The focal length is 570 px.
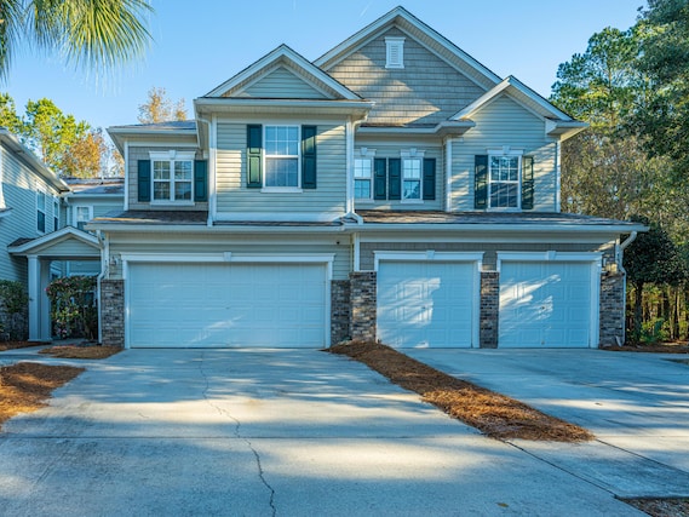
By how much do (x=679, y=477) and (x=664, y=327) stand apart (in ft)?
56.0

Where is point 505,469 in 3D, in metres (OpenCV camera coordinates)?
(1.33, 1.74, 4.74)

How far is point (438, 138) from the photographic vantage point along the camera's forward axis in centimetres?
1600

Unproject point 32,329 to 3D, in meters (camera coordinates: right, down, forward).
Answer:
(-9.54, 2.18, 17.12)

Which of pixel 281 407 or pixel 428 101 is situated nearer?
pixel 281 407

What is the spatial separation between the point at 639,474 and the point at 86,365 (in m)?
8.86

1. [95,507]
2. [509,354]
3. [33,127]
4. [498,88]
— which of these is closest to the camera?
[95,507]

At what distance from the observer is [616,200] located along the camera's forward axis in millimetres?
22646

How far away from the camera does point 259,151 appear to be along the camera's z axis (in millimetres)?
13689

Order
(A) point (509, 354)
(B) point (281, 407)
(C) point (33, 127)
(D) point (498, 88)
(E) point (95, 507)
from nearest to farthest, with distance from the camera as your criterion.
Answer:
(E) point (95, 507) → (B) point (281, 407) → (A) point (509, 354) → (D) point (498, 88) → (C) point (33, 127)

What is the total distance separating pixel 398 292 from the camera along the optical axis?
1356 centimetres

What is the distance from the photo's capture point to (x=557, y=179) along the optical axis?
16.0m

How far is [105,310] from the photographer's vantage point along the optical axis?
1311 cm

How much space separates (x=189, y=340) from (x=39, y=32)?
24.3ft

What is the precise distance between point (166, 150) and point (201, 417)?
1094 cm

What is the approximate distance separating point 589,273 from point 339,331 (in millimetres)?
6295

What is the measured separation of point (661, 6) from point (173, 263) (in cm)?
1250

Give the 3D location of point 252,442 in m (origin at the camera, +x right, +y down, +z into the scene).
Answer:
(-0.87, 1.73, 5.34)

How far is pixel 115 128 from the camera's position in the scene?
49.5 feet

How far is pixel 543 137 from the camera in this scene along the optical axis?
16049mm

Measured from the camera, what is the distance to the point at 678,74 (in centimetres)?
1253

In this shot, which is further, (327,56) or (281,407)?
(327,56)

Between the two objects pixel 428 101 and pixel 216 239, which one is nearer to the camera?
pixel 216 239
